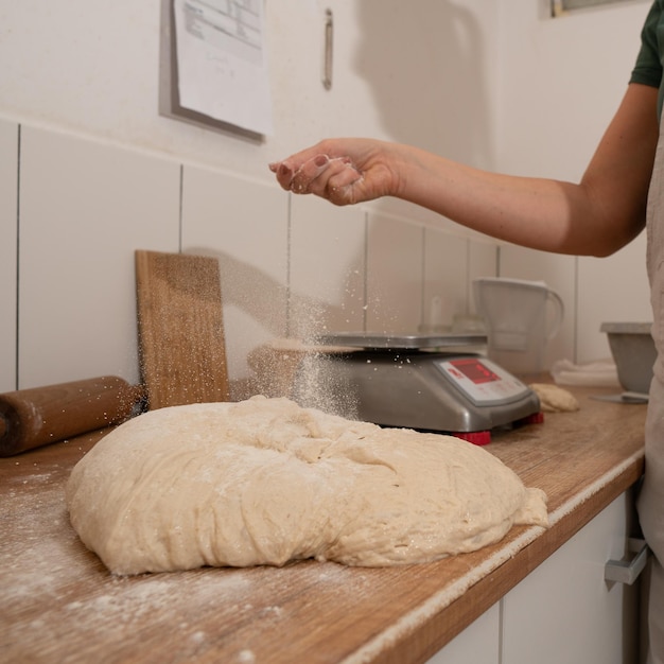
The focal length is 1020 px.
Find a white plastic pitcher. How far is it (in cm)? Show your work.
Pixel: (518, 320)
Edges: (504, 279), (536, 372)
Size in pixels = √((536 - 504)² + (372 - 279)²) = 98 px
True size ≈ 20.0 cm
Distance from the camera = focal length · true size / size in pixels = 1020 · 20.0 / 98 = 208.2 cm
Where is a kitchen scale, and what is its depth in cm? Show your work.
Pixel: (421, 383)
Edges: (309, 366), (538, 404)
Size in pixels = √((538 - 309)² + (404 - 366)²) = 232 px
True size ≈ 30.8 cm
Distance from the camera = focal length · true size / size in pixels = 1020 · 30.8 / 232 = 135.4 cm
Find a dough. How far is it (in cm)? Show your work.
Pixel: (286, 490)
Edges: (70, 486), (545, 499)
Size in pixels = √((545 - 70)² + (499 - 486)²) = 475 px
True size ≈ 46.6 cm
Distance from the camera = focal length · true size / size in pixels = 1020 · 46.6 / 475 = 100.1 cm
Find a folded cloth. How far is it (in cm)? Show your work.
Pixel: (586, 373)
Edges: (551, 371), (617, 374)
Size in pixels = √((617 - 551)² + (374 - 371)²) = 66 px
True size ≈ 13.3 cm
Distance from the camera = focal length · true size / size in pixels = 1020 · 13.3 / 66 = 205.5 cm
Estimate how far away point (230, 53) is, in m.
1.556
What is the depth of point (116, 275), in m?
1.394
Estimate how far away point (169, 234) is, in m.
1.467
